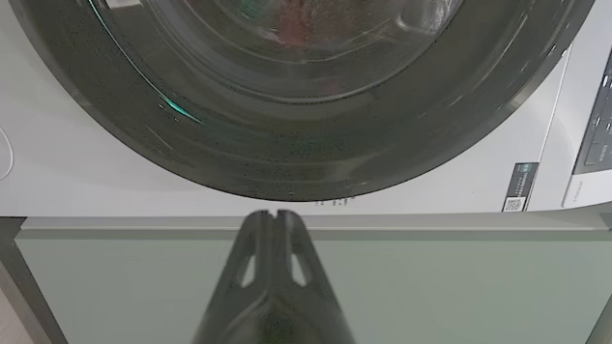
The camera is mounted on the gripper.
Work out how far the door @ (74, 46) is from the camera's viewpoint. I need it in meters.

0.407 m

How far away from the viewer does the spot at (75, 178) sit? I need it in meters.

0.535 m

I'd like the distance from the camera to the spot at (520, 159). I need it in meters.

0.509 m

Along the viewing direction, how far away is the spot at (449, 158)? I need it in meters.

0.458 m

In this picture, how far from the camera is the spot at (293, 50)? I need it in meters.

0.456 m

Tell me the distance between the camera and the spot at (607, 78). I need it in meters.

0.462 m

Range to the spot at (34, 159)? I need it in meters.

0.524 m

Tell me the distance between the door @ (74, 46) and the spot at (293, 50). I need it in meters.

0.198 m

